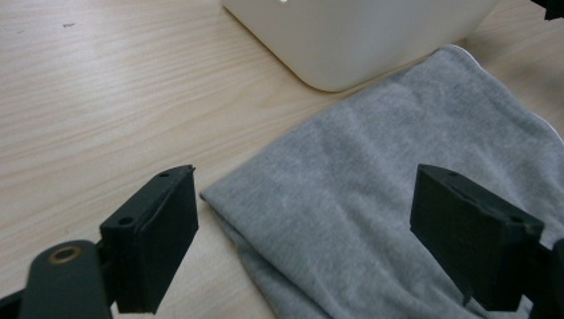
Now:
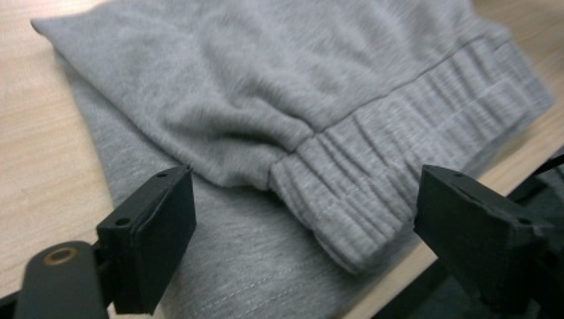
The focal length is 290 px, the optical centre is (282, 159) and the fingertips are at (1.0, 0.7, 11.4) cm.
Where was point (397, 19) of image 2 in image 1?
[503, 171]
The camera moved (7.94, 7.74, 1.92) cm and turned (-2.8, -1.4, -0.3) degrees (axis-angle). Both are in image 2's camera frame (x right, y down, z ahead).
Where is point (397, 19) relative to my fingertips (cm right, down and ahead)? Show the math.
Same point in image 1: (503, 171)
Lens distortion: small
With the camera's turn undone = (503, 171) rotated by (2.8, 1.4, 0.3) degrees = (514, 158)
Shift in y = 158 - 19 = 139 px
Pixels from centre = 158 - 159 = -1 px
Depth = (focal length × move down - pixels from centre × move ahead) / shift = (290 × 7.74 - (-1) × 1.92) / 139 = (2244.6 - (-1.92)) / 139 = 2246.52 / 139 = 16.2 cm
Right of the camera = (x - centre x) × depth / focal length = (397 - 282) × 16.2 / 290 = 6.4 cm
Down from the camera = (y - centre y) × depth / focal length = (19 - 159) × 16.2 / 290 = -7.8 cm
From the fingertips = (right, down, depth) - fingertips = (6.4, -7.8, 16.2) - (1.0, 0.7, 11.4) = (5.4, -8.5, 4.8) cm
Between the fingers? no
